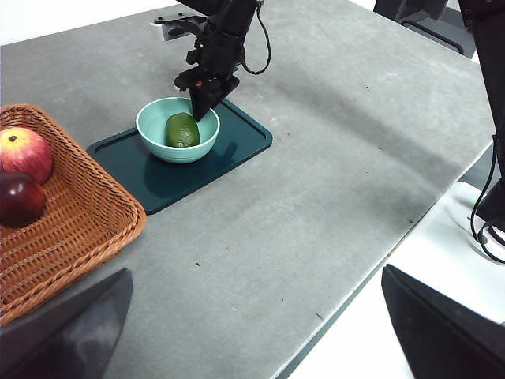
Side of the red-orange fruit located at (24, 155) with respect to the end effector: left or right? Tell me briefly. -> Looks like left.
Side of the maroon fruit located at (20, 197) with respect to the end effector: left or right? Tell me briefly. -> Looks like left.
Side of the wicker basket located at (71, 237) with respect to the end effector: left or right? Tell me briefly. -> Looks like left.
Side of the avocado with respect to the end effector: left or right? Tell me briefly. -> Looks like left.
